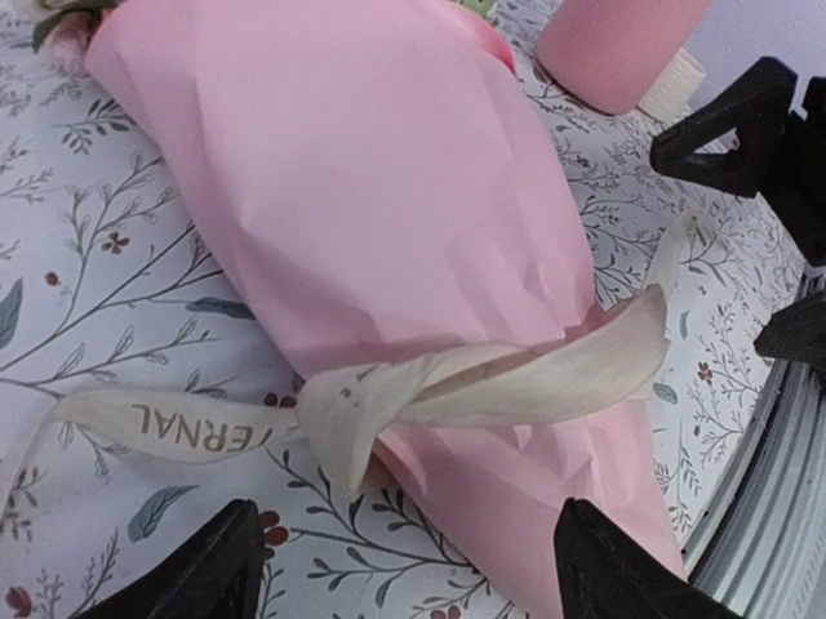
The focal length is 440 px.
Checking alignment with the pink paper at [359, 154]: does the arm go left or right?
left
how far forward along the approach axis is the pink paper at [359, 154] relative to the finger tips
8.6 centimeters
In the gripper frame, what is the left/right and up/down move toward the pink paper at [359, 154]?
left 1.7 centimeters and up 7.2 centimeters
